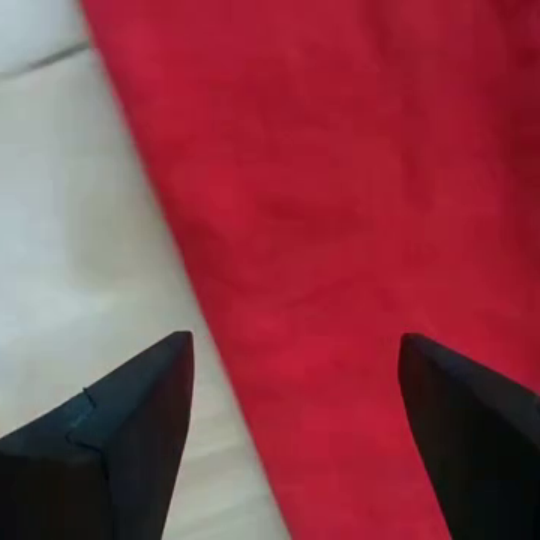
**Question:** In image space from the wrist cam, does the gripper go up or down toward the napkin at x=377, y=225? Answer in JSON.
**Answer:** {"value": "up"}

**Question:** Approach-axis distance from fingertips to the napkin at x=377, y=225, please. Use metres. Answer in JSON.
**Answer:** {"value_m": 0.036}

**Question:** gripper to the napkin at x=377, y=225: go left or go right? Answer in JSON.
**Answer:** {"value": "right"}

